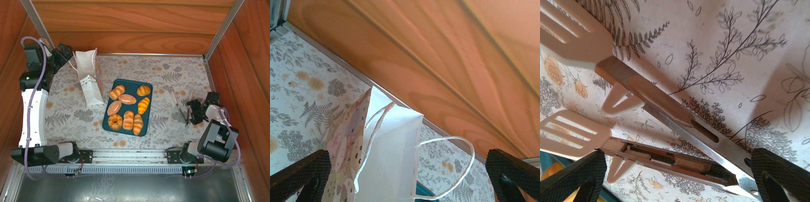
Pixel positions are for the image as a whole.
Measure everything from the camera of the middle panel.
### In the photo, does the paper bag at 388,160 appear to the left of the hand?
Yes

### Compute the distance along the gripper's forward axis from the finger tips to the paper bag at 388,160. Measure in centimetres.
Roughly 15.3 cm

